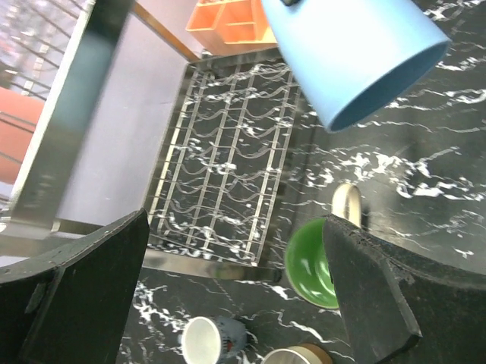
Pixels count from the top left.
Q1. Tell me which is closer to the gripper's fingertips, the green-lined cream mug seen at 307,265 or the small grey cup seen at 203,341. Answer in JSON.
A1. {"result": "green-lined cream mug"}

Q2. The light-blue tumbler seen at 357,53 vs. the salmon-pink tumbler seen at 19,133: which is closer to the gripper fingertips? Answer in JSON.
A2. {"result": "light-blue tumbler"}

